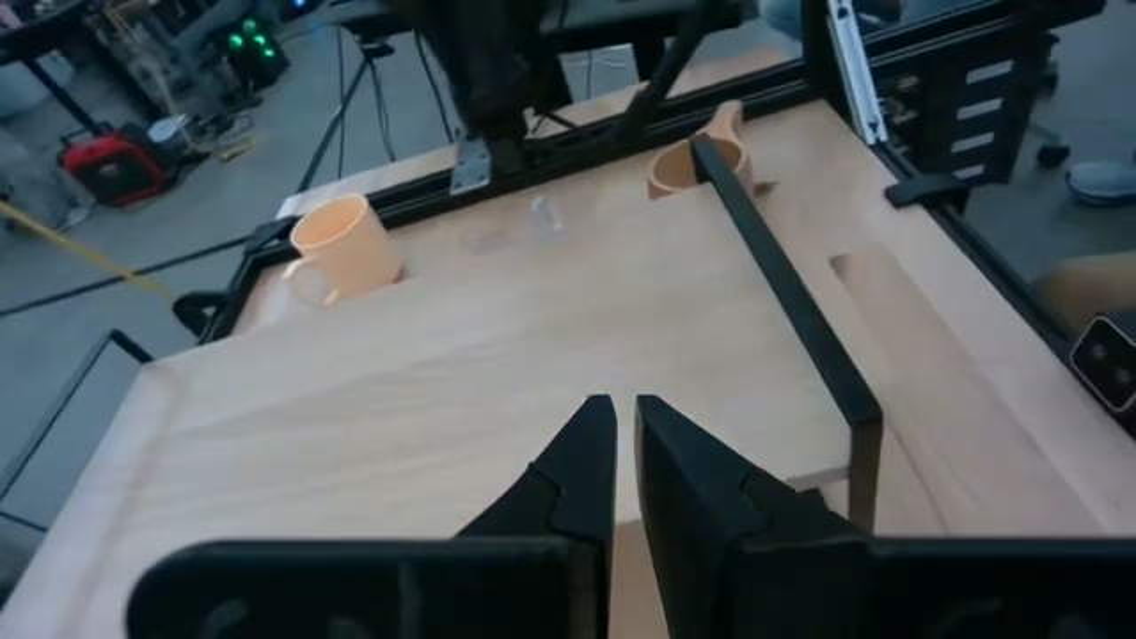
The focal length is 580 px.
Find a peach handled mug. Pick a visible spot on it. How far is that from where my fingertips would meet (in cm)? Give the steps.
Where the fingertips would meet: pixel (625, 425), depth ≈ 11.0 cm
Peach handled mug: pixel (341, 240), depth ≈ 56.1 cm
Ahead = object depth - fingertip depth = 56.1 - 11.0 = 45.1 cm
Right of the fingertips ≈ -23.7 cm
Down from the fingertips ≈ -10.2 cm
Straight-line distance = √(ahead² + right² + down²) = √(45.1² + (-23.7)² + (-10.2)²) = 52.0 cm
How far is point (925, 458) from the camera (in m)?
0.343
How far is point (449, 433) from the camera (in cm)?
27.3
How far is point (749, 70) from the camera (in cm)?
70.3
